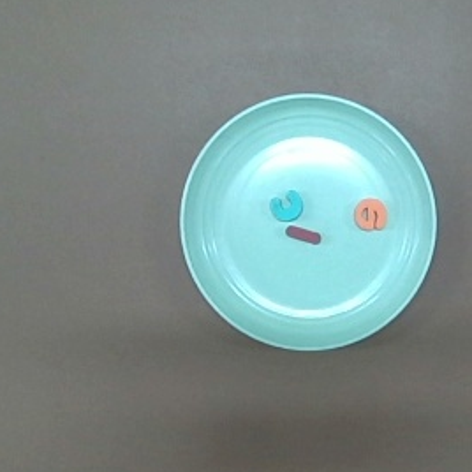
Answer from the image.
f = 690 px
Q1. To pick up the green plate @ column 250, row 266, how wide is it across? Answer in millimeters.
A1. 199

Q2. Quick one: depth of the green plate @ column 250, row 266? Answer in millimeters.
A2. 556

